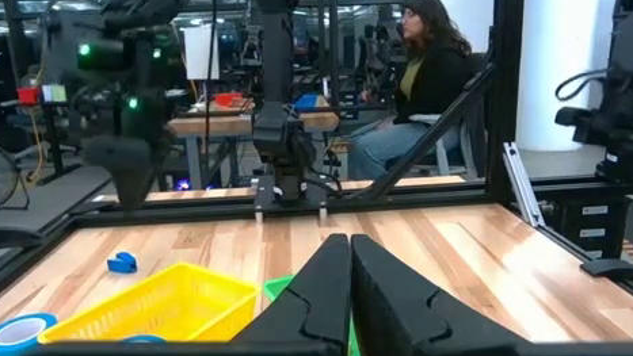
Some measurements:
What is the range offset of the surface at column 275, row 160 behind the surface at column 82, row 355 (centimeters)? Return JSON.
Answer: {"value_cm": 69.2}
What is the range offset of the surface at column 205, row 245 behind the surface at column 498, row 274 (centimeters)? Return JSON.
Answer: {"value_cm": 11.1}
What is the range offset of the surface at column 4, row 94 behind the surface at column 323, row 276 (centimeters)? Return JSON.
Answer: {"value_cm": 390.9}
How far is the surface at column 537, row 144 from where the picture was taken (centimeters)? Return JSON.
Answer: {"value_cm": 368.0}
